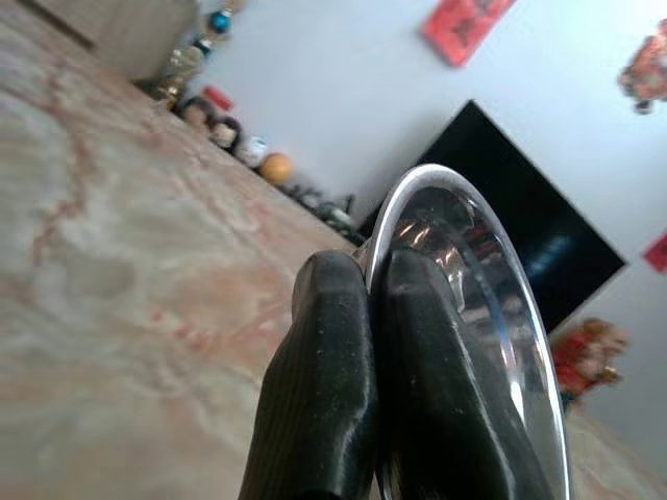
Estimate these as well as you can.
Q: Range to pixel (80, 143)? Reply in plain English.
A: It's roughly 47.7 cm from the lens.
Q: i need the depth for pixel (521, 455)
Reply in plain English.
A: Roughly 5.7 cm from the viewpoint.
Q: How far away from the viewer does pixel (323, 269) sit? Reply in plain English.
A: 8.6 cm or so.
Q: Give me the depth of pixel (84, 35). Reply in plain English.
A: Depth: 83.9 cm.
